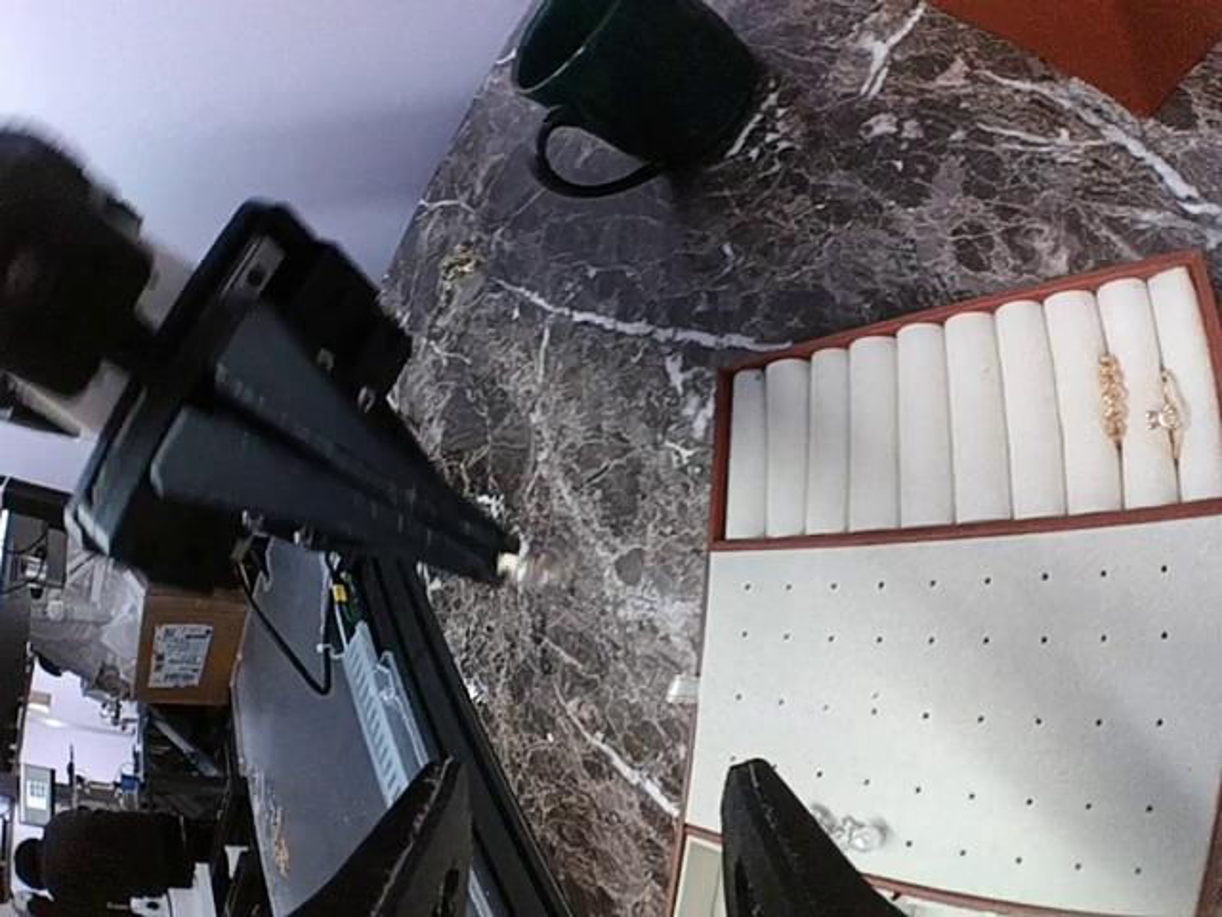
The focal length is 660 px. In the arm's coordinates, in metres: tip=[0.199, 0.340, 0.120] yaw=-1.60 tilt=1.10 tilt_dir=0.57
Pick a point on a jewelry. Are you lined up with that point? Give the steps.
Jewelry: pixel (1110, 367)
Where the gripper would land if lowered straight down: (855, 747)
Error right in the picture ≈ 0.083 m
Error up in the picture ≈ 0.077 m
Picture right, in the arm's axes = (cos(yaw), sin(yaw)) = (cos(-1.60), sin(-1.60)) = (-0.029, -1.000)
Picture up, in the arm's axes = (-sin(yaw), cos(yaw)) = (1.000, -0.029)
Move = error right × picture right + error up × picture up = 0.083 × (-0.029, -1.000) + 0.077 × (1.000, -0.029) = (0.075, -0.085) m
New position = tip + move = (0.199, 0.340) + (0.075, -0.085) = (0.274, 0.255) m
Length of the move = √(0.075² + (-0.085)²) = 0.113 m
Lined up (within 0.02 m)? 0.113 ≥ 0.02, so no
